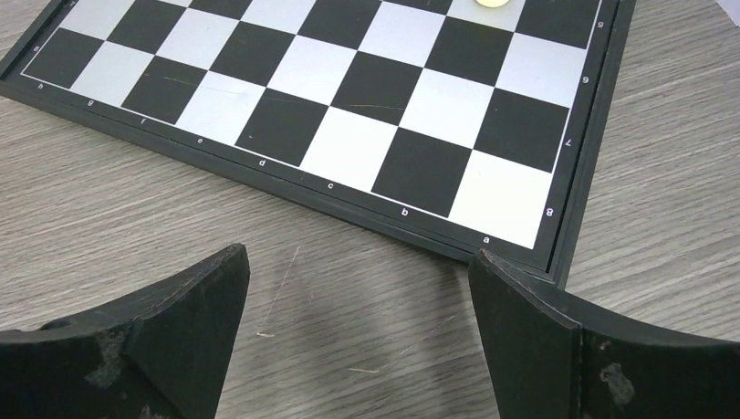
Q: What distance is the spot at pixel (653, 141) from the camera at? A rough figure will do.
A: 198 mm
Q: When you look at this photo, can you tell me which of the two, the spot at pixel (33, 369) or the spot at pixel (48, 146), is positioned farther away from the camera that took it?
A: The spot at pixel (48, 146)
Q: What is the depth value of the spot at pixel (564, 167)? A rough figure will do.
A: 174 mm
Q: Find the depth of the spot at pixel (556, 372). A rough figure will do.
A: 83 mm
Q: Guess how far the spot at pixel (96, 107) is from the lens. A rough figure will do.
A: 208 mm
